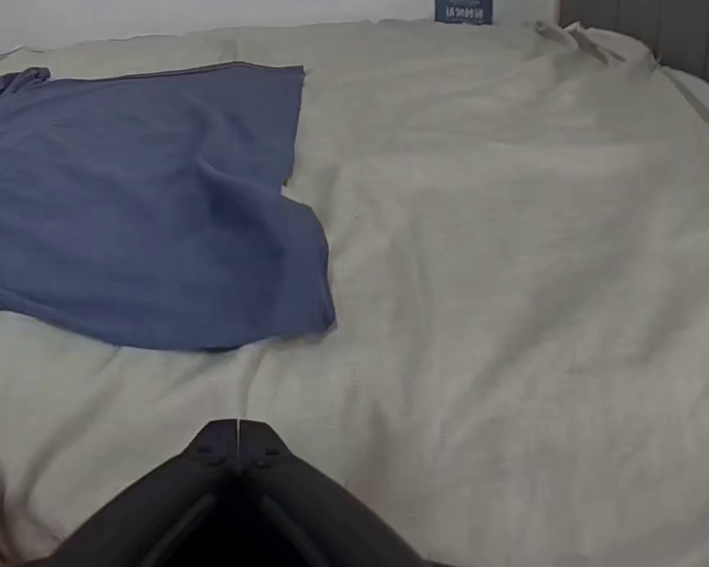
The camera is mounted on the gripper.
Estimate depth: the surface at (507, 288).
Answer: 8.9 in from the camera.
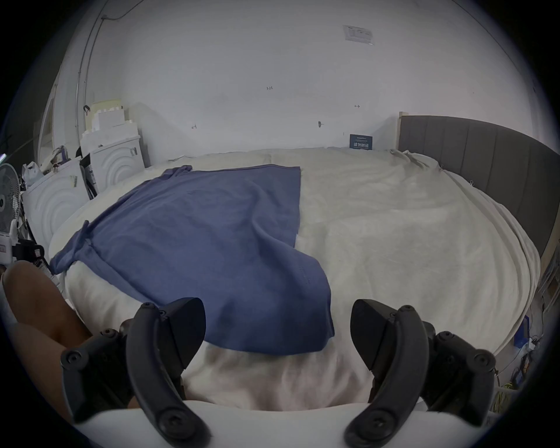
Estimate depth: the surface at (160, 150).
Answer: 47.3 in from the camera.
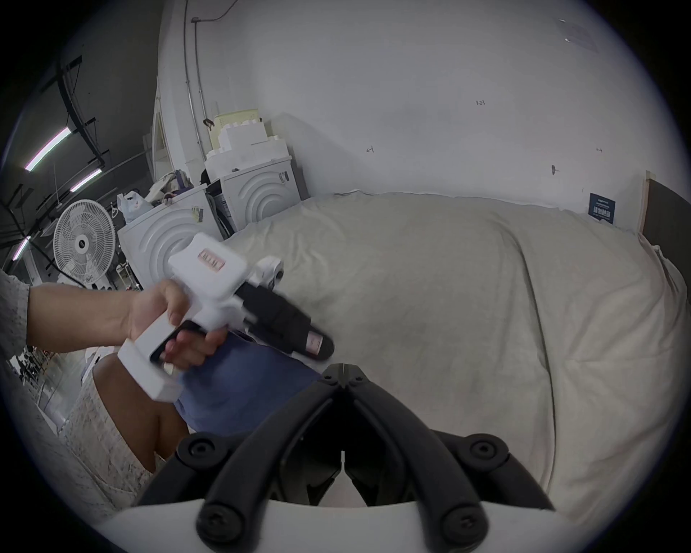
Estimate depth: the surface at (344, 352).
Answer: 10.6 in from the camera.
